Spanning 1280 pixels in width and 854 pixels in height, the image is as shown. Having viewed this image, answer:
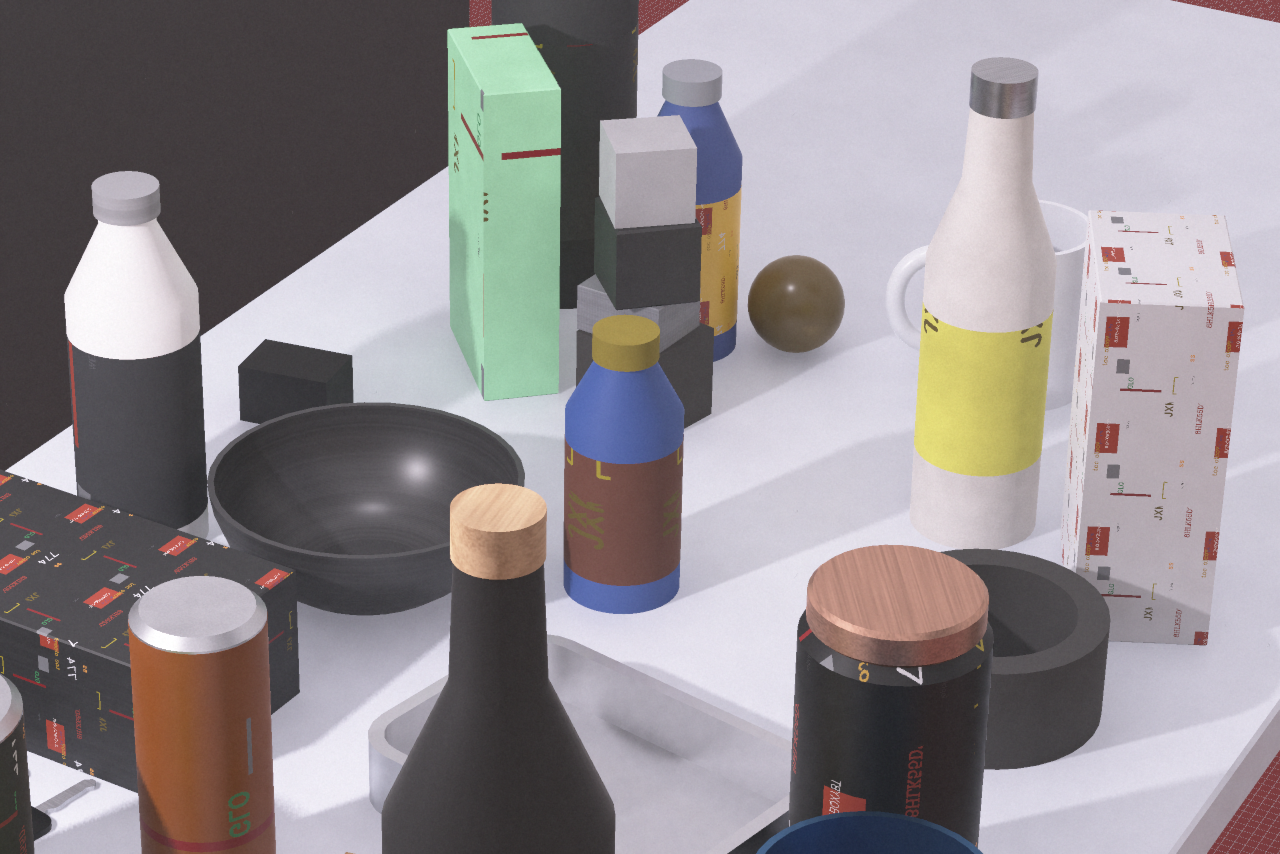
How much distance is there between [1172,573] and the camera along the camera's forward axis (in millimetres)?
1598

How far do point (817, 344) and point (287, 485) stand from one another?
312mm

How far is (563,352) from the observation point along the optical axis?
1.855 meters

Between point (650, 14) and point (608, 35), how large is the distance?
265.8cm

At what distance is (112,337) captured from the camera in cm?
160.6

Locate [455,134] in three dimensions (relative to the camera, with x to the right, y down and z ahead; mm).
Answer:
(-93, -147, 1806)

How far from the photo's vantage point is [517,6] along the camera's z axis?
1.825 metres

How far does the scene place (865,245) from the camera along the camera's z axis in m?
1.973

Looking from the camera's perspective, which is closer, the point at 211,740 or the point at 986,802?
the point at 211,740

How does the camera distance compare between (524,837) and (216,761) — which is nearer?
(524,837)

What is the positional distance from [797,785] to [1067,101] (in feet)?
2.796

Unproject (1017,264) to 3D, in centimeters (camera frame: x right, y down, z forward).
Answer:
(17.0, -7.3, 162.0)

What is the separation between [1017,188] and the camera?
1614 mm

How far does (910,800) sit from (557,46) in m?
0.588

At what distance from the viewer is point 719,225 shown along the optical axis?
5.944 feet

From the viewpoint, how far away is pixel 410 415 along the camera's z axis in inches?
66.49

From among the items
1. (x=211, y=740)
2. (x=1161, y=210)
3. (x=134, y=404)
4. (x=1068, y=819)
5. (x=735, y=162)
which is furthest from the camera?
(x=1161, y=210)
